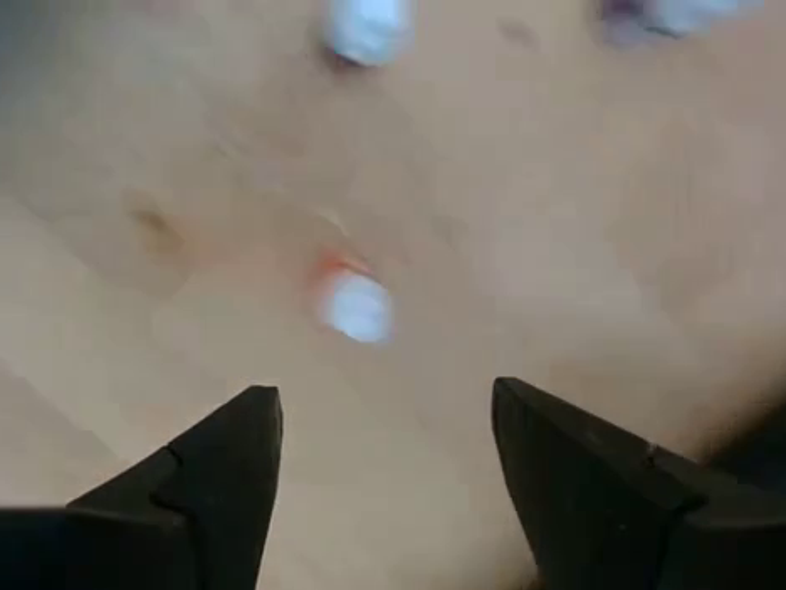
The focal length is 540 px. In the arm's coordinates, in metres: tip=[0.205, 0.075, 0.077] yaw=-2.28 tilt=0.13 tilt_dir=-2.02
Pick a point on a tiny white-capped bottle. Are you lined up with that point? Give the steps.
Tiny white-capped bottle: pixel (356, 310)
Where the gripper would land: (336, 279)
Gap right in the image ≈ 0.007 m
Gap up in the image ≈ -0.011 m
Image right, in the arm's axes = (cos(yaw), sin(yaw)) = (cos(-2.28), sin(-2.28)) = (-0.651, -0.759)
Image up, in the arm's axes = (-sin(yaw), cos(yaw)) = (0.759, -0.651)
Move = gap right × image right + gap up × image up = 0.007 × (-0.651, -0.759) + (-0.011) × (0.759, -0.651) = (-0.013, 0.002) m
New position = tip + move = (0.205, 0.075) + (-0.013, 0.002) = (0.192, 0.077) m
Distance to move = √((-0.013)² + 0.002²) = 0.013 m
Lined up (within 0.02 m)? 0.013 < 0.02, so yes
